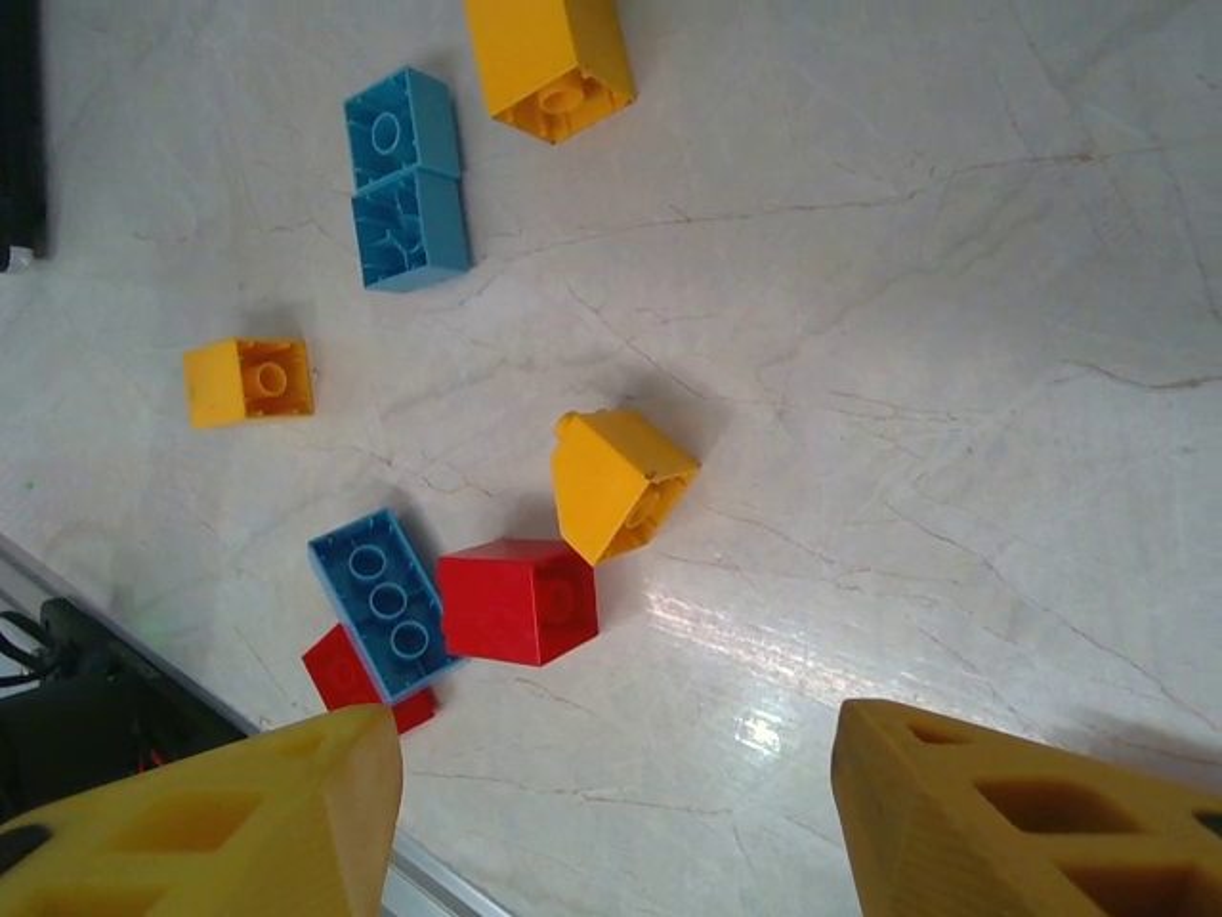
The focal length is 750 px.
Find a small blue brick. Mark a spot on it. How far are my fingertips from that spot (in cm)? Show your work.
Where the fingertips would meet: pixel (614, 744), depth ≈ 9.3 cm
Small blue brick: pixel (409, 220), depth ≈ 25.6 cm
Ahead = object depth - fingertip depth = 25.6 - 9.3 = 16.3 cm
Right of the fingertips ≈ -6.7 cm
Down from the fingertips ≈ -11.7 cm
Distance = √(ahead² + right² + down²) = √(16.3² + (-6.7)² + (-11.7)²) = 21.2 cm
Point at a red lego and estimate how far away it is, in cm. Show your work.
Pixel: (520, 602)
Opposite edges: (443, 602), (594, 602)
Apparent span = 594 - 443 = 151 px
Real span ≈ 4.8 cm
Distance = focal length × real span / apparent span = 750 × 4.8 / 151 = 23.8 cm
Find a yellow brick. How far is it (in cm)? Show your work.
Pixel: (548, 56)
Opposite edges: (482, 78), (624, 46)
Apparent span = √((624 - 482)² + (78 - 46)²) = 146 px
Real span ≈ 4.2 cm
Distance = focal length × real span / apparent span = 750 × 4.2 / 146 = 21.6 cm
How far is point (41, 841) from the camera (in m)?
0.061
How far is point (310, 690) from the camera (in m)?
0.332
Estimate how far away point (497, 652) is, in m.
0.228
